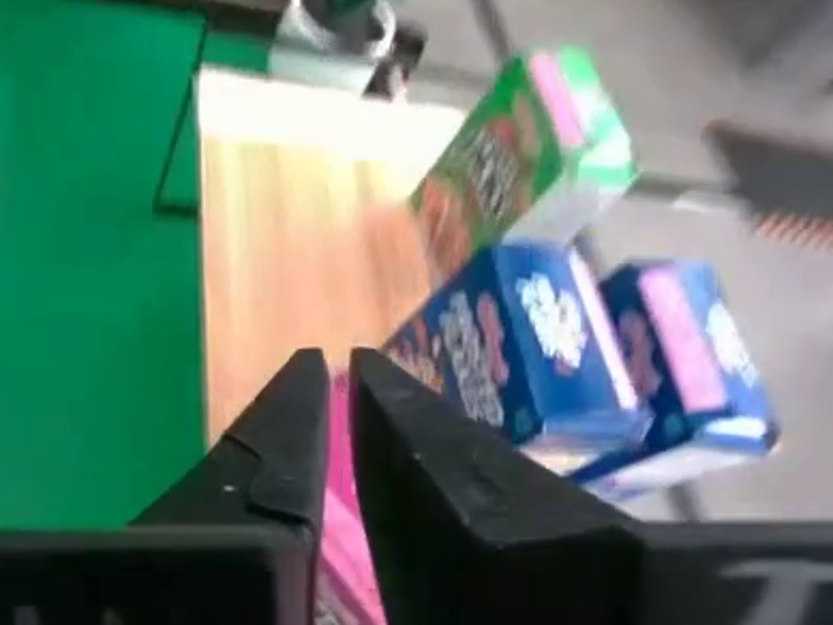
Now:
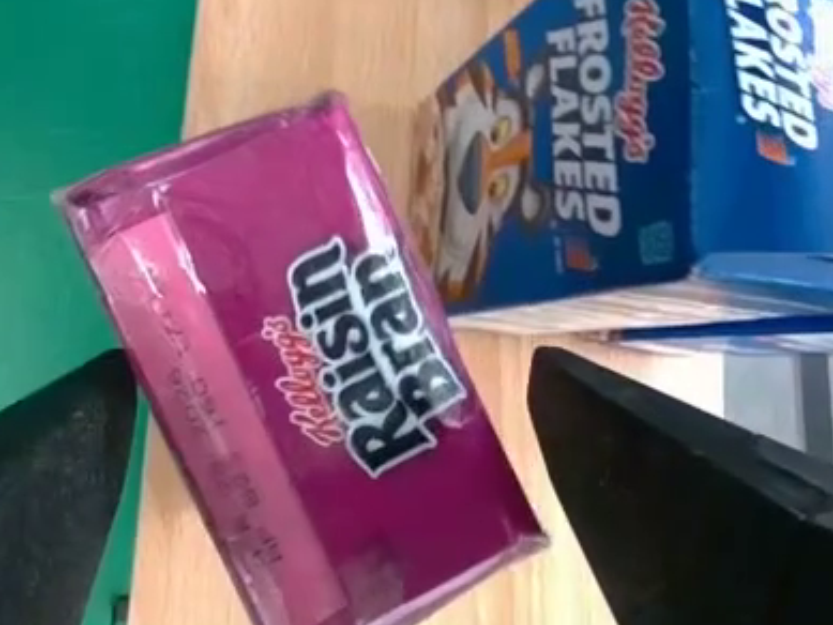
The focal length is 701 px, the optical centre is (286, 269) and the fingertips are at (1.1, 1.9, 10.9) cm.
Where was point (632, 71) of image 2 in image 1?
[489, 338]
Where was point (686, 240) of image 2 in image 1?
[536, 418]
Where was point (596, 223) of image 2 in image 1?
[490, 418]
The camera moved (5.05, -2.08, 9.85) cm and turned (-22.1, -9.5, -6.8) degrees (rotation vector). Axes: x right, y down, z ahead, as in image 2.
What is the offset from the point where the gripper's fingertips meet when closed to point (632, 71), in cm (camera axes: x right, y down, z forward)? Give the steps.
In image 1: (489, 338)
Lens distortion: small, but the point shifts too little to triangulate reliably
Depth by eye: about 12.5 cm
Right of the camera = (x - centre x) * depth / focal length = (632 - 286) * 12.5 / 701 = 6.2 cm
Down from the camera = (y - centre y) * depth / focal length = (71 - 269) * 12.5 / 701 = -3.5 cm
Offset = (right, down, depth) - fingertips = (6.2, -3.5, 12.5) - (1.1, 1.9, 10.9) = (5.1, -5.4, 1.6) cm
If I closed now, would that point be between the fingertips? no
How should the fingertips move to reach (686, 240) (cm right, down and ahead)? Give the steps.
In image 1: (536, 418)
Lens distortion: small
Without the rotation = (536, 418) rotated by (22.1, 9.5, 6.8) degrees = (668, 183)
Parallax in y = 183 - 240 = -57 px
Pixels from centre = 183 - 269 = -86 px
Depth = (focal length * move down - pixels from centre * move ahead) / parallax = (701 * (-2.08) - (-86) * 9.85) / (-57) = (-1458.08 - (-847.1)) / (-57) = -610.98 / (-57) = 10.7 cm
Right of the camera = (x - centre x) * depth / focal length = (686 - 286) * 10.7 / 701 = 6.1 cm
Down from the camera = (y - centre y) * depth / focal length = (240 - 269) * 10.7 / 701 = -0.4 cm
Offset = (right, down, depth) - fingertips = (6.1, -0.4, 10.7) - (1.1, 1.9, 10.9) = (5.0, -2.3, -0.2) cm
If I closed now, would that point be between the fingertips? no
